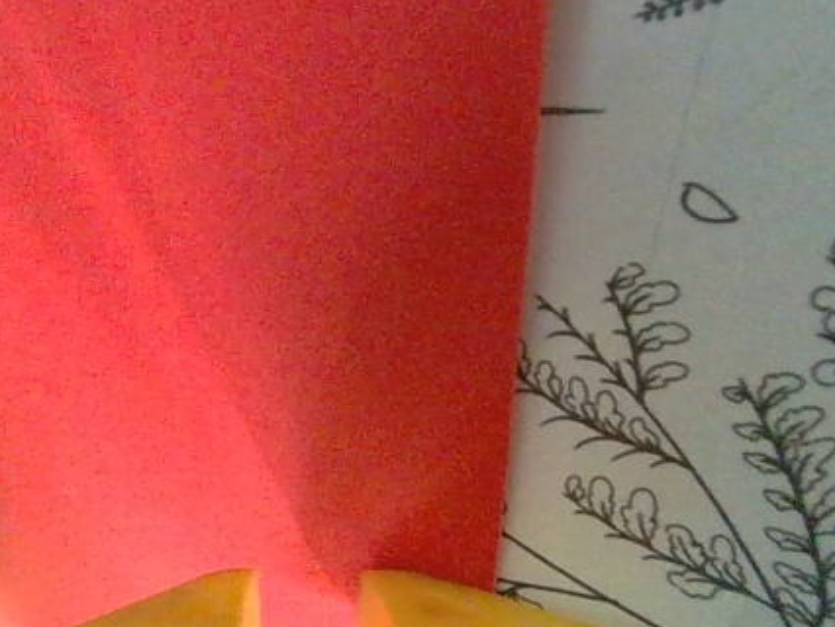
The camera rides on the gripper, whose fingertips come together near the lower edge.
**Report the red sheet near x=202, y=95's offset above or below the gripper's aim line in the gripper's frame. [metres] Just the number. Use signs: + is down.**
-0.059

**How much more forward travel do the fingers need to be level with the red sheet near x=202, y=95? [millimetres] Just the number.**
10

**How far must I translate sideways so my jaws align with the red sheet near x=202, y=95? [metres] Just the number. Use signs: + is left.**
0.012

